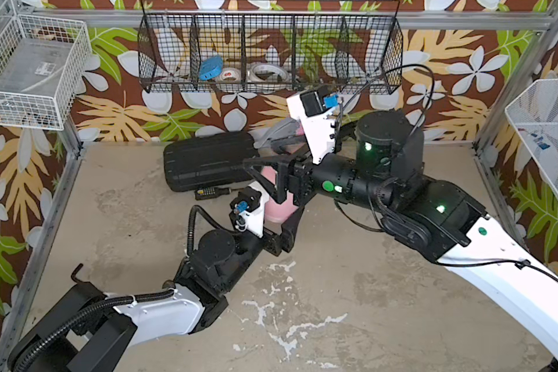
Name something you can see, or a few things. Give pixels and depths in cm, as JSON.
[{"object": "pink spray bottle", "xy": [275, 212], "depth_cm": 75.1}, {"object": "pink grey spray nozzle", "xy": [283, 136], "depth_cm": 65.0}, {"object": "black yellow screwdriver", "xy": [203, 193], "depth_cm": 109.3}, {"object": "white tape roll in basket", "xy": [264, 72], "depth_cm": 100.7}, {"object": "black plastic case", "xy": [207, 160], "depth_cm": 111.6}, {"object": "blue round item in basket", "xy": [210, 68], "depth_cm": 97.0}]
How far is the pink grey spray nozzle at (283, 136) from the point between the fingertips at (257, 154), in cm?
6.0
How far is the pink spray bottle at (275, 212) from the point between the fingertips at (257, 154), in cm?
16.3
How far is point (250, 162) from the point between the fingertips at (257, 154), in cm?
4.5
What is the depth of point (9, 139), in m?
0.958
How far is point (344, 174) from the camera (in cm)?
53.1
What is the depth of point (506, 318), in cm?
91.4
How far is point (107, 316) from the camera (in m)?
0.502
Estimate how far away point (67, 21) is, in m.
0.927
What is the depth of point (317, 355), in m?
0.863
